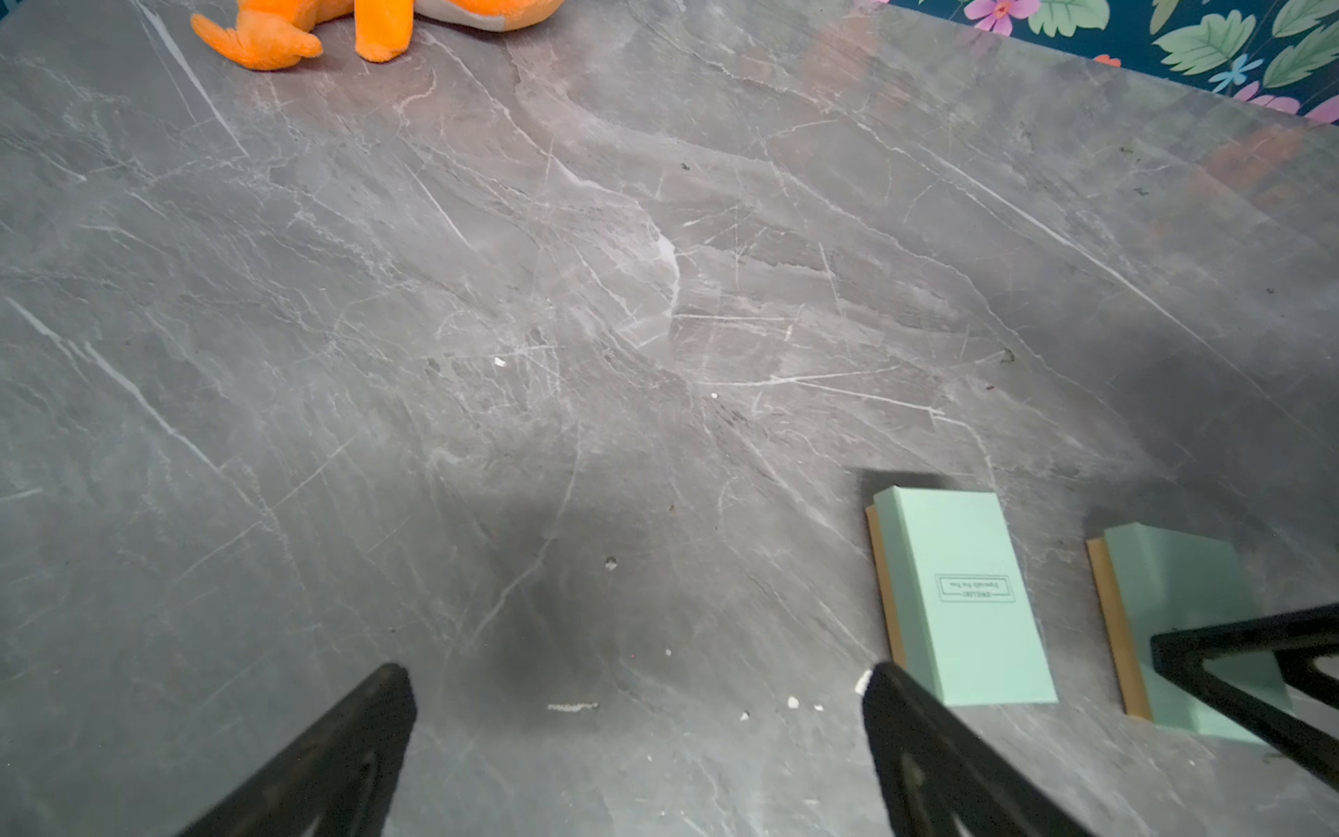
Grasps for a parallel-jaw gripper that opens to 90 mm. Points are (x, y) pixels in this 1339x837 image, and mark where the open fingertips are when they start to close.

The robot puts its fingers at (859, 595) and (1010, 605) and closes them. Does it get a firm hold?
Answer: Yes

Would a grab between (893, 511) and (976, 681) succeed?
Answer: No

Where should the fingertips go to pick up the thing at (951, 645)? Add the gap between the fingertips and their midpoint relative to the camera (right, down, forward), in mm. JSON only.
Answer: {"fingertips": [[885, 684], [1029, 709]], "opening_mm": 64, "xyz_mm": [129, 107, 195]}

